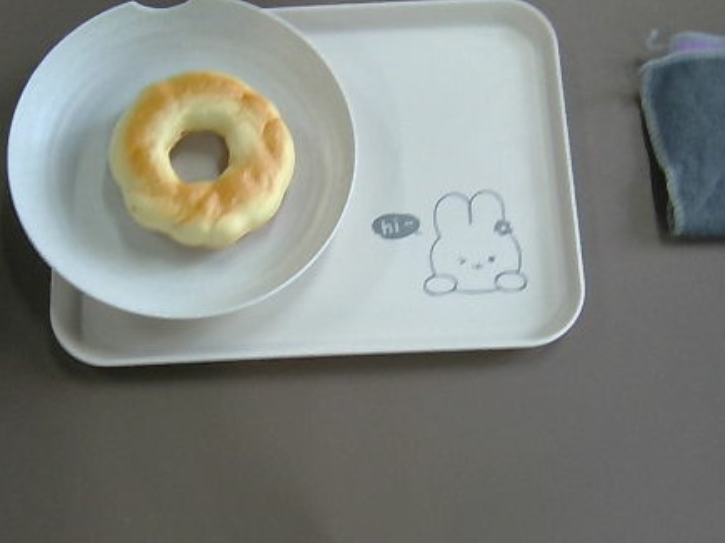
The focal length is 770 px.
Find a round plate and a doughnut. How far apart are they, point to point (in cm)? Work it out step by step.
Round plate: pixel (132, 45), depth ≈ 46.7 cm
Doughnut: pixel (210, 214), depth ≈ 43.1 cm
Gap in the image plane ≈ 12.1 cm
Depth gap = 46.7 - 43.1 = 3.6 cm
Total distance = √(gap in the image plane² + depth gap²) = √(12.1² + 3.6²) = 12.6 cm
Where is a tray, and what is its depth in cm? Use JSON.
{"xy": [455, 254], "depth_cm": 45.6}
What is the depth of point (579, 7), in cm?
48.8
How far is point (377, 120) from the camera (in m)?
0.475
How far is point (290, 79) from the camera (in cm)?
46.7
